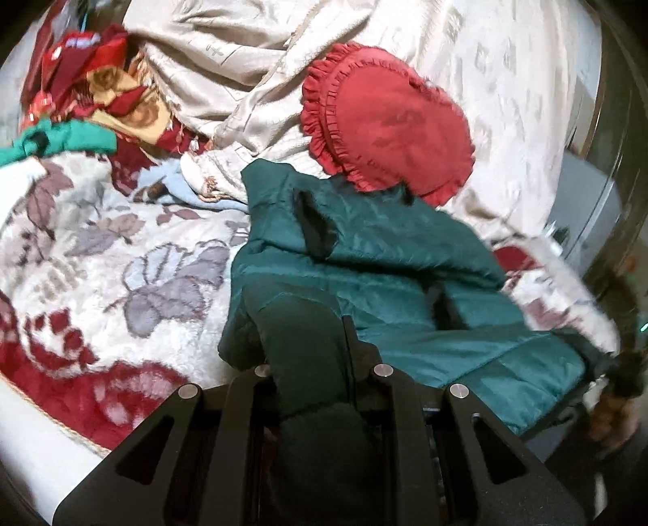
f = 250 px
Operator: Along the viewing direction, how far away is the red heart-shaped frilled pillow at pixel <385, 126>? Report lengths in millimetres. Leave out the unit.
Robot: 431
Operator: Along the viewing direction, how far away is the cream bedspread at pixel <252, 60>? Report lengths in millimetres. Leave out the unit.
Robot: 397
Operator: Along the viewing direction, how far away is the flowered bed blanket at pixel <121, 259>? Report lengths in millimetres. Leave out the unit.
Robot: 215
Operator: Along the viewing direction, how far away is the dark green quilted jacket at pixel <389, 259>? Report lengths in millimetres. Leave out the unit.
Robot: 255
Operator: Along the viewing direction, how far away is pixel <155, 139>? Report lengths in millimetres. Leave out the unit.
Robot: 406
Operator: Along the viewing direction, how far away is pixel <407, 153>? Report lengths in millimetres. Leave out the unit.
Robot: 464
